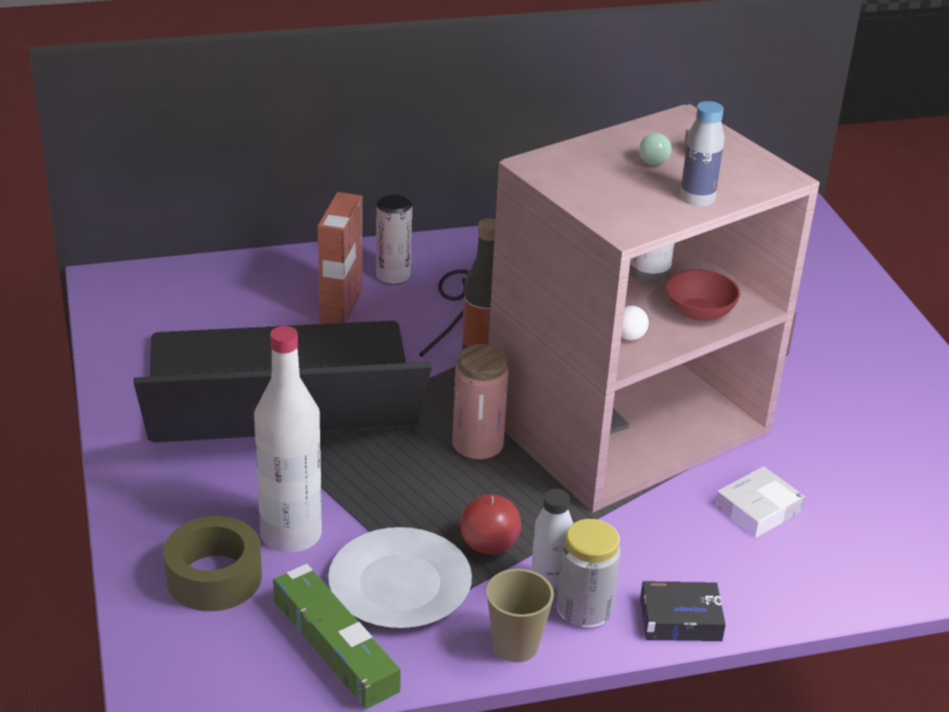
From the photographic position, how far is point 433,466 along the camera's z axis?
6.790 ft

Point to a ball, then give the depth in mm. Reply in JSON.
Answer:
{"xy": [634, 323], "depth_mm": 1941}

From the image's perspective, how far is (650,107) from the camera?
8.286 feet

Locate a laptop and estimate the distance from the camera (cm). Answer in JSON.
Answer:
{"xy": [241, 392], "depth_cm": 194.1}

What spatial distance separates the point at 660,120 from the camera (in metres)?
2.047

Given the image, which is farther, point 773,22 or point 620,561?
point 773,22

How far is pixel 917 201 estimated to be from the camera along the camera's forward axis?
4.422m

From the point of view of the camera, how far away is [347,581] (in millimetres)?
1874

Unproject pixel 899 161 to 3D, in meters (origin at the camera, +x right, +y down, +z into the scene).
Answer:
(1.245, -0.569, 4.609)

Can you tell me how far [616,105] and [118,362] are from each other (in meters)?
0.882

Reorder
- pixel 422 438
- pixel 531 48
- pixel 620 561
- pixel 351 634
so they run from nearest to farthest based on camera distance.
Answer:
pixel 351 634 < pixel 620 561 < pixel 422 438 < pixel 531 48

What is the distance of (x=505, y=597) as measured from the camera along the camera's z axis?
1812mm

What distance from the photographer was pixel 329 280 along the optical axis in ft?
7.488

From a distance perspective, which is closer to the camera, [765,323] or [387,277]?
[765,323]

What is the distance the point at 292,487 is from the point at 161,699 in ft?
0.955

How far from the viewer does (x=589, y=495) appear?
6.567ft

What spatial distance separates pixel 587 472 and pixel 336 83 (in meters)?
0.754

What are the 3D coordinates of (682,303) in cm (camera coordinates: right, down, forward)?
(26.2, -6.6, 198.0)

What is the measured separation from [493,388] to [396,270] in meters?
0.449
